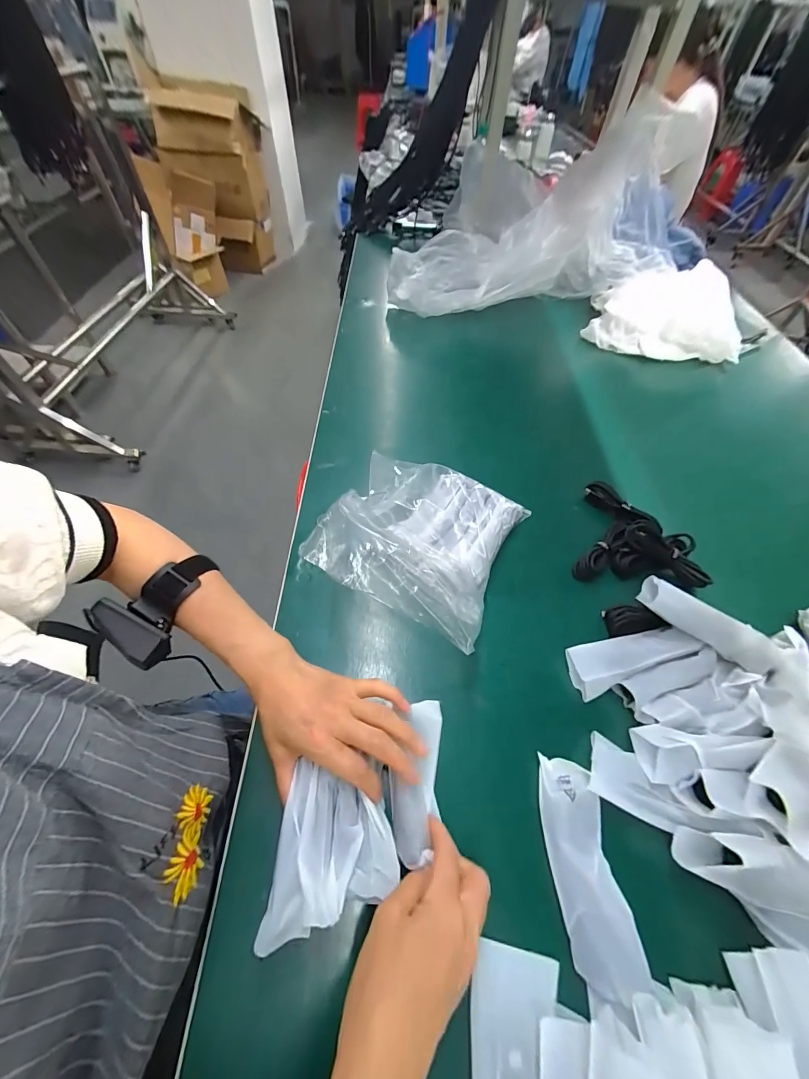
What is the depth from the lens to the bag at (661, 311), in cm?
76.0
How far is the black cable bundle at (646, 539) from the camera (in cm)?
48.1
